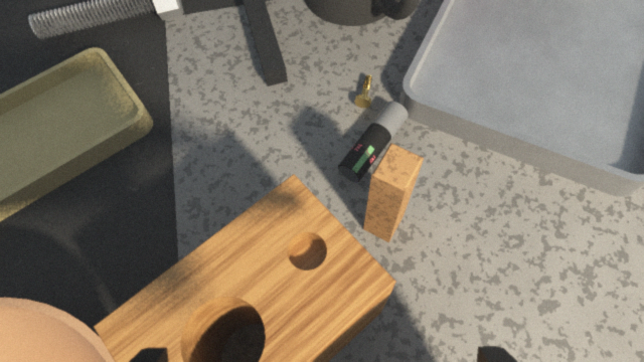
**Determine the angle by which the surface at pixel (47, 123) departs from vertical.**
90°

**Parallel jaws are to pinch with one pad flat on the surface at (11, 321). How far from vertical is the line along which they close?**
73°

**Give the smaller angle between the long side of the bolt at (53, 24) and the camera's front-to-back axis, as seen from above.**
76°

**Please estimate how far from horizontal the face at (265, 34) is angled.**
0°

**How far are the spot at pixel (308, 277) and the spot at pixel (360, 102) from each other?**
13.2cm

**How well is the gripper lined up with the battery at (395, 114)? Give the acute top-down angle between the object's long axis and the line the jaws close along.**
54°

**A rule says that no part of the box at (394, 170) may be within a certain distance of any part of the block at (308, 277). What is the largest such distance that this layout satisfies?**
2.2cm

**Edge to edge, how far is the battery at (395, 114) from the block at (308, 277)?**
3.6cm

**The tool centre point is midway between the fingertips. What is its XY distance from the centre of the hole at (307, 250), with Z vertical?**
4.2cm

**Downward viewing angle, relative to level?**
63°

